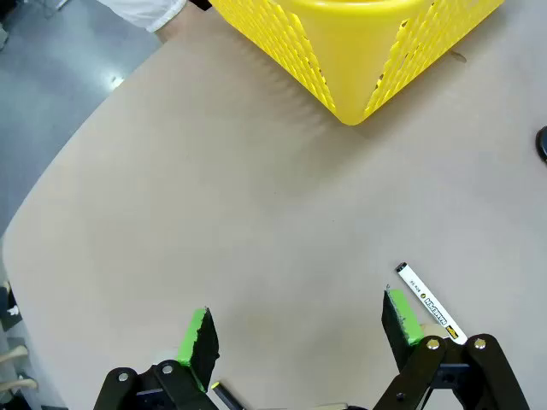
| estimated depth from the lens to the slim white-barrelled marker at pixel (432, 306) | 21.5 cm |
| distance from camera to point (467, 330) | 20.6 cm |
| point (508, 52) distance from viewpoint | 22.6 cm |
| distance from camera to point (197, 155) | 27.7 cm |
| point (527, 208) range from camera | 20.7 cm |
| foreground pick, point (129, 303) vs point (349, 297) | point (349, 297) |
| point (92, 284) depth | 28.5 cm |
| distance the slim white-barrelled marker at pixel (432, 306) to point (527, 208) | 12.6 cm |
